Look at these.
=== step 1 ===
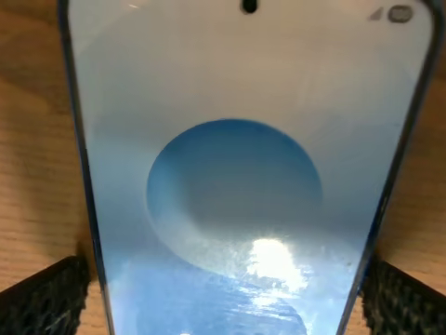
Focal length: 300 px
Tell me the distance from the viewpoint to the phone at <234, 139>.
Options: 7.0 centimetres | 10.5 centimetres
7.0 centimetres
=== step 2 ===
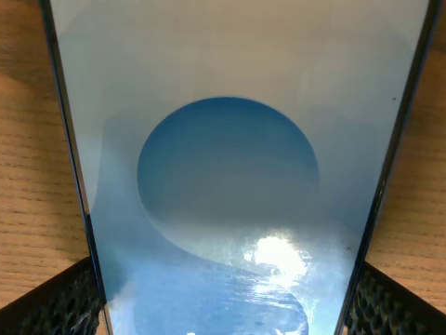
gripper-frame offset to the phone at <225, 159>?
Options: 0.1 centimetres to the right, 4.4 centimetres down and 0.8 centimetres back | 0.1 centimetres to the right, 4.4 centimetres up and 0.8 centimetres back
0.1 centimetres to the right, 4.4 centimetres up and 0.8 centimetres back
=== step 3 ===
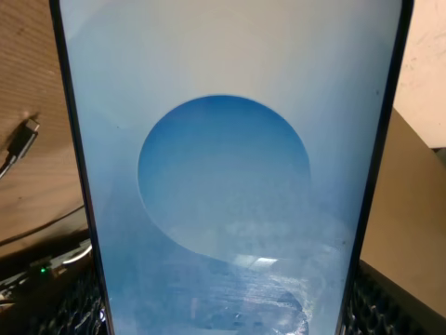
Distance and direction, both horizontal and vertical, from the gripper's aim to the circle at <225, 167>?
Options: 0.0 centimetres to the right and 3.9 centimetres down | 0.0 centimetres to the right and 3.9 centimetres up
0.0 centimetres to the right and 3.9 centimetres up
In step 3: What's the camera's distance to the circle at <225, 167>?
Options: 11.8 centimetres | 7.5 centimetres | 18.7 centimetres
7.5 centimetres
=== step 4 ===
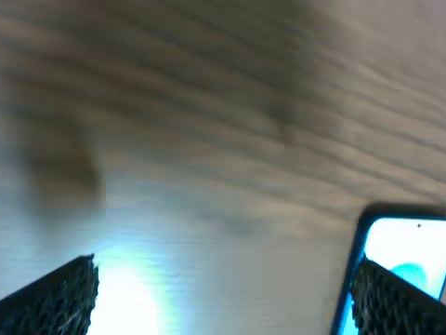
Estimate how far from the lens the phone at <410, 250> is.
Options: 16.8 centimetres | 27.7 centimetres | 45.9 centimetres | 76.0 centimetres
16.8 centimetres
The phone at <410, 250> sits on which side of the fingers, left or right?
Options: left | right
right
